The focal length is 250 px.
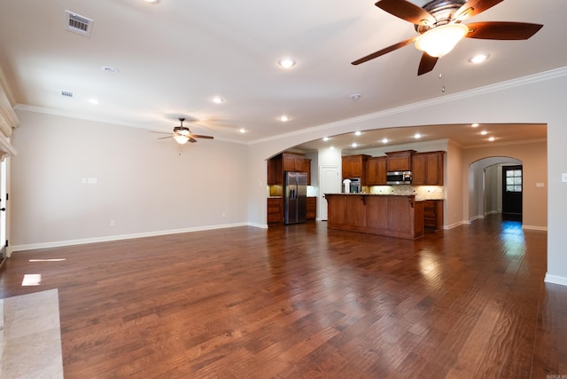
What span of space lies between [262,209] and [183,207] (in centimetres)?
231

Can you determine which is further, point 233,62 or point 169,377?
point 233,62

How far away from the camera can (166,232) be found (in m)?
6.60

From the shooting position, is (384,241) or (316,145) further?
(316,145)

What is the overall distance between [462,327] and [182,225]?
642 centimetres

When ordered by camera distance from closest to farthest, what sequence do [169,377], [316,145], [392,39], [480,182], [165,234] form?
[169,377] < [392,39] < [165,234] < [316,145] < [480,182]

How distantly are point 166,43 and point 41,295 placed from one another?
10.3 ft

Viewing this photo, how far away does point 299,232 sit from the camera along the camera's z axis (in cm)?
704

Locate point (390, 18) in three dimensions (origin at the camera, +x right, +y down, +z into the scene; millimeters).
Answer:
(965, -1545, 2271)

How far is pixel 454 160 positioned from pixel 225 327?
28.8 feet

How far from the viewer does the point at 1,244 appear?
4137 mm

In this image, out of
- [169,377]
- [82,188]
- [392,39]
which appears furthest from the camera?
[82,188]

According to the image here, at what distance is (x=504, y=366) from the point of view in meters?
1.69

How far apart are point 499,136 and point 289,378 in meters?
8.72

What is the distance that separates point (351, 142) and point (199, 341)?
7.43 metres

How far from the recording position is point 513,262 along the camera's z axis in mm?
4113

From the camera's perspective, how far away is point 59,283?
10.5 feet

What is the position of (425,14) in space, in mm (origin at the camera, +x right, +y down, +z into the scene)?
(985, -1209, 1741)

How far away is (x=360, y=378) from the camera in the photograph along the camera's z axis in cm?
158

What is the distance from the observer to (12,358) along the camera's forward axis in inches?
71.1

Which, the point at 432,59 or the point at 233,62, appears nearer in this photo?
the point at 432,59

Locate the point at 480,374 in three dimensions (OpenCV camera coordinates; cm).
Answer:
(127, 118, 162)

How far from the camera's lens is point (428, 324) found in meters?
2.21
